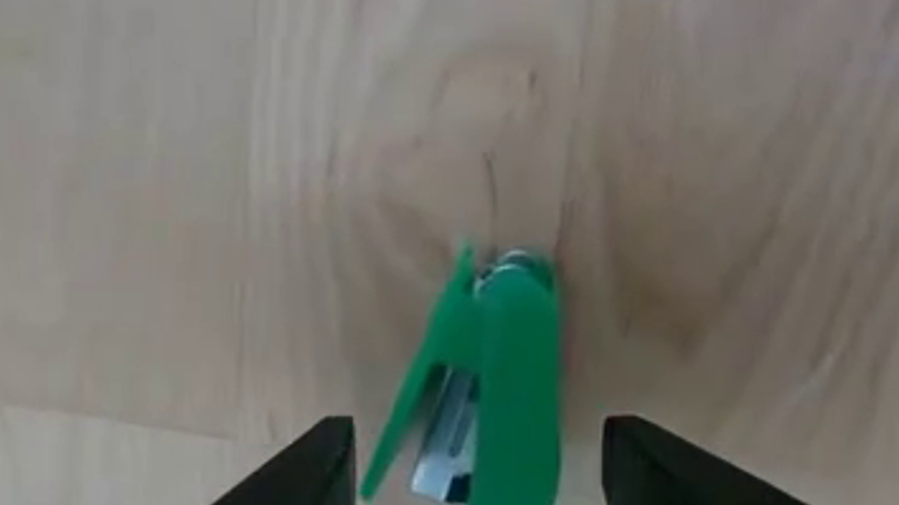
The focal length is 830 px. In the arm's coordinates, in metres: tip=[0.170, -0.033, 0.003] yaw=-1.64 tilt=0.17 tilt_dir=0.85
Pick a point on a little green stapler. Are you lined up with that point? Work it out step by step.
Little green stapler: at (488, 399)
Going straight down, the gripper lands at: (476, 444)
Gap right in the picture ~ 0.002 m
Gap up in the picture ~ 0.006 m
Picture right, in the arm's axes = (cos(yaw), sin(yaw)) = (cos(-1.64), sin(-1.64)) = (-0.069, -0.998)
Picture up, in the arm's axes = (-sin(yaw), cos(yaw)) = (0.998, -0.069)
Move = gap right * picture right + gap up * picture up = 0.002 * (-0.069, -0.998) + 0.006 * (0.998, -0.069) = (0.006, -0.002) m
Target = tip + move = (0.170, -0.033) + (0.006, -0.002) = (0.176, -0.035) m
Length of the move = sqrt(0.006**2 + (-0.002)**2) = 0.006 m
Lined up (within 0.02 m)? 0.006 < 0.02, so yes
